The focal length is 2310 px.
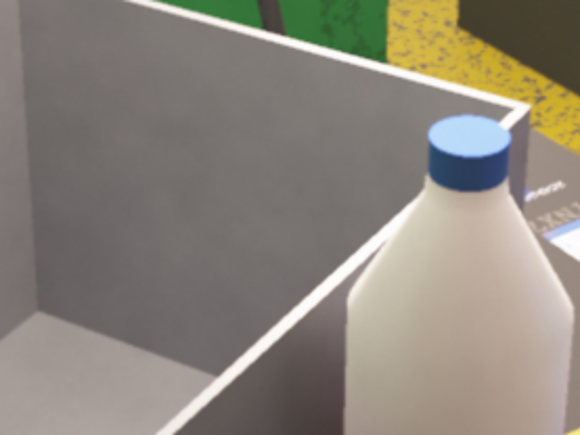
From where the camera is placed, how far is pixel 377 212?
45.42 inches

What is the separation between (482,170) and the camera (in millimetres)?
865

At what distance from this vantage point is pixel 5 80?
1.23 m

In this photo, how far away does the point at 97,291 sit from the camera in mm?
1288

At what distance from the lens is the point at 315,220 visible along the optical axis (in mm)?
1178

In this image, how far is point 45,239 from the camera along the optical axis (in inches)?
50.85
